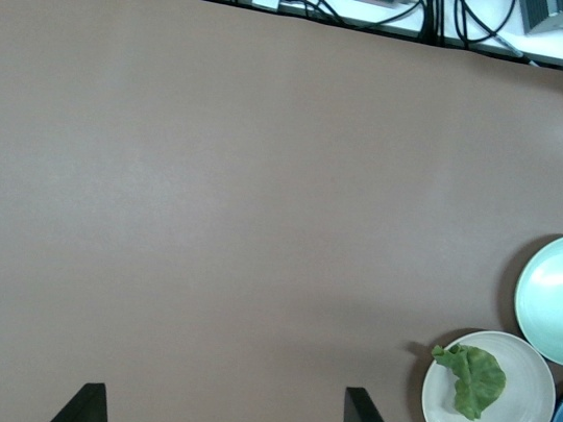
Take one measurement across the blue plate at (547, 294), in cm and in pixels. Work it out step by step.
True size ≈ 17.0 cm
Opposite edges: (548, 244), (548, 357)
Size in pixels = 357 - 244 = 113 px
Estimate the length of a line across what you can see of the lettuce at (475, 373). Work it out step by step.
True size ≈ 7.2 cm
Opposite edges: (454, 383), (498, 364)
Size in pixels = √((498 - 454)² + (383 - 364)²) = 48 px
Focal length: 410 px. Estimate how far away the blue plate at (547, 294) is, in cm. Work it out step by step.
Distance from the camera = focal length × true size / size in pixels = 410 × 17.0 / 113 = 61.7 cm
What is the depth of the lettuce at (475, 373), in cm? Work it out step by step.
Distance from the camera = focal length × true size / size in pixels = 410 × 7.2 / 48 = 61.5 cm
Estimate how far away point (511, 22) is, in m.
0.618
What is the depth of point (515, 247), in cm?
61.5
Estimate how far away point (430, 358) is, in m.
0.618
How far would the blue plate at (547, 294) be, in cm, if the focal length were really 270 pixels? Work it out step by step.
Distance from the camera = focal length × true size / size in pixels = 270 × 17.0 / 113 = 40.6 cm
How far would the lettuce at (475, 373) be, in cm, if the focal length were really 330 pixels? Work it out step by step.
Distance from the camera = focal length × true size / size in pixels = 330 × 7.2 / 48 = 49.5 cm
